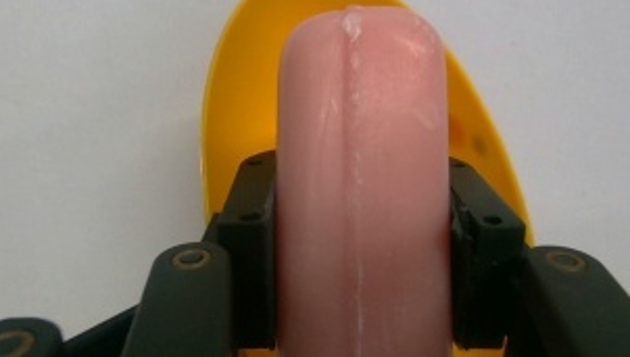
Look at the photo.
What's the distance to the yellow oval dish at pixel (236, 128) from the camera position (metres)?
I'd estimate 0.111 m.
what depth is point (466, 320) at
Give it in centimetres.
7.4 cm or so.
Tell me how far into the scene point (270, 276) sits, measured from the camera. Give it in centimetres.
About 7.7 cm.
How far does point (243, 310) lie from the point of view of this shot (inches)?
Roughly 3.0 in.
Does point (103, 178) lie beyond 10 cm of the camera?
Yes
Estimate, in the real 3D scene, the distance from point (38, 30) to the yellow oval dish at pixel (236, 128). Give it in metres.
Somewhere around 0.095 m.
